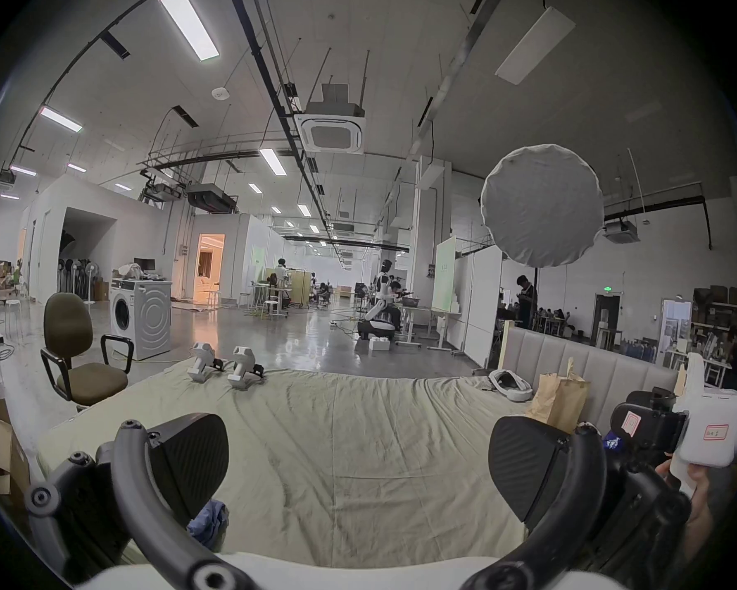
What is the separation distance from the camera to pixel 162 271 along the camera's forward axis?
5.24m

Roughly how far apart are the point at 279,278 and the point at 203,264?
277.2cm

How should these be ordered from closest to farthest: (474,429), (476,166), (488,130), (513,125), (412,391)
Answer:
(474,429)
(412,391)
(513,125)
(488,130)
(476,166)

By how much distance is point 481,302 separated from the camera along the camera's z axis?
3286mm

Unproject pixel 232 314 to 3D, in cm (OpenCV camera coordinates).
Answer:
(-342.0, 45.8, 527.5)

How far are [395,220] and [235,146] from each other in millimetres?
5494

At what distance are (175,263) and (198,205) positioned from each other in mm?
1881

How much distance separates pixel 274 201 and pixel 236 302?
3.63 meters

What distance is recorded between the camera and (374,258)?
7.50m

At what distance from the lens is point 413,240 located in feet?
21.32

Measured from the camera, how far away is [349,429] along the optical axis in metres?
0.73

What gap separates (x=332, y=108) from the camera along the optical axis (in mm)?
2627

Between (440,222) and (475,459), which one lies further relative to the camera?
(440,222)

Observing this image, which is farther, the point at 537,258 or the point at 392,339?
the point at 392,339

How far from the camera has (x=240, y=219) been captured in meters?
6.38

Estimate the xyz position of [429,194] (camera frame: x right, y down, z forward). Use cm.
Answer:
(177.7, -291.3, 631.8)

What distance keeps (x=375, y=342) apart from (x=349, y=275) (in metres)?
4.08

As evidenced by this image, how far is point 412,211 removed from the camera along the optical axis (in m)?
7.31

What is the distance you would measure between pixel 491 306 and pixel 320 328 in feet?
11.37

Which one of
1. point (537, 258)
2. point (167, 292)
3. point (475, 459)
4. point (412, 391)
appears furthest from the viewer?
point (167, 292)

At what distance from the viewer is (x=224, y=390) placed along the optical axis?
0.83 meters

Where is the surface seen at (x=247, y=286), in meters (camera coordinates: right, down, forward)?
(-3.725, -0.279, 6.609)

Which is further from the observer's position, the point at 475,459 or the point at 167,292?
the point at 167,292
